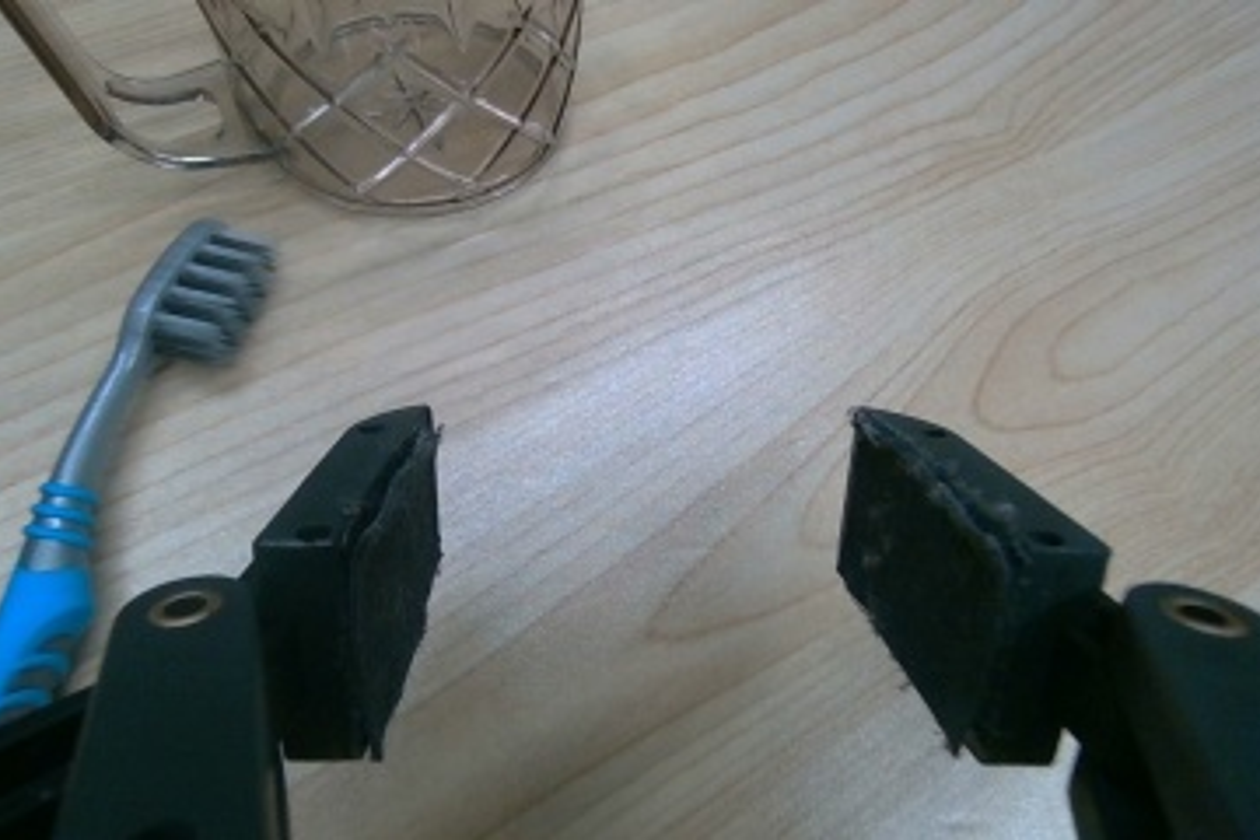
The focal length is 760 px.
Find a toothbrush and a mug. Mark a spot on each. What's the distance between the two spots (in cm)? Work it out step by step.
Toothbrush: pixel (197, 299), depth: about 13.1 cm
Mug: pixel (397, 96), depth: about 13.3 cm
Offset across the image: about 4.9 cm
Depth offset = 13.3 - 13.1 = 0.2 cm
Straight-line distance = sqrt(offset across the image^2 + depth offset^2) = sqrt(4.9^2 + 0.2^2) = 4.9 cm
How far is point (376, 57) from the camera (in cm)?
12.6
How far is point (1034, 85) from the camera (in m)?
0.194
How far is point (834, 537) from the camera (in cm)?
12.8
